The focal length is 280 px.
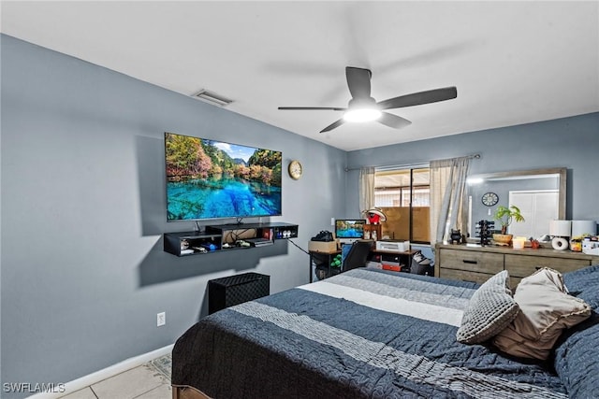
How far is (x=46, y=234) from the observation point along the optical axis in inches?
78.1

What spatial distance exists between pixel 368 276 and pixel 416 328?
1.05 meters

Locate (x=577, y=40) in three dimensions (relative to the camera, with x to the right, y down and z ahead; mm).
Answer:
(1776, -1018, 1800)

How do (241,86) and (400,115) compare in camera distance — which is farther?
(400,115)

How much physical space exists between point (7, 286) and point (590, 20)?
3916mm

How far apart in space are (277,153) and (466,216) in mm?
2732

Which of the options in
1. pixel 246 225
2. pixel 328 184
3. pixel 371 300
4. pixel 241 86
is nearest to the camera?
pixel 371 300

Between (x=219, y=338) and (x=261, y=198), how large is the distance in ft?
6.52

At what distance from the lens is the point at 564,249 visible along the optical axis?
3.06 meters

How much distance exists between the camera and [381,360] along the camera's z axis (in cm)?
121

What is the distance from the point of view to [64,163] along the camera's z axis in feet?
6.77

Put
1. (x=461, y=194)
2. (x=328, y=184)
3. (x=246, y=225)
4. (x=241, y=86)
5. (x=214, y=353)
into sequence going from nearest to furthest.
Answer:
(x=214, y=353), (x=241, y=86), (x=246, y=225), (x=461, y=194), (x=328, y=184)

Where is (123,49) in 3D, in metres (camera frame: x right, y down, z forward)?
(-1.25, -1.06, 1.99)

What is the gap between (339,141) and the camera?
177 inches

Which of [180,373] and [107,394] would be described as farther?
[107,394]

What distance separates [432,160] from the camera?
421cm

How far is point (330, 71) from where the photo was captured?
7.39ft

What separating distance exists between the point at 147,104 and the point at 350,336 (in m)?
2.50

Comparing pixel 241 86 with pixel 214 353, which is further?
pixel 241 86

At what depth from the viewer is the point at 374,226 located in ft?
14.4

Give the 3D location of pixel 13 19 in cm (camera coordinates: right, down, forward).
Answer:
(-172, -108, 169)

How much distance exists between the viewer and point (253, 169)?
3.21 metres

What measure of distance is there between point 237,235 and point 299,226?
3.57 feet
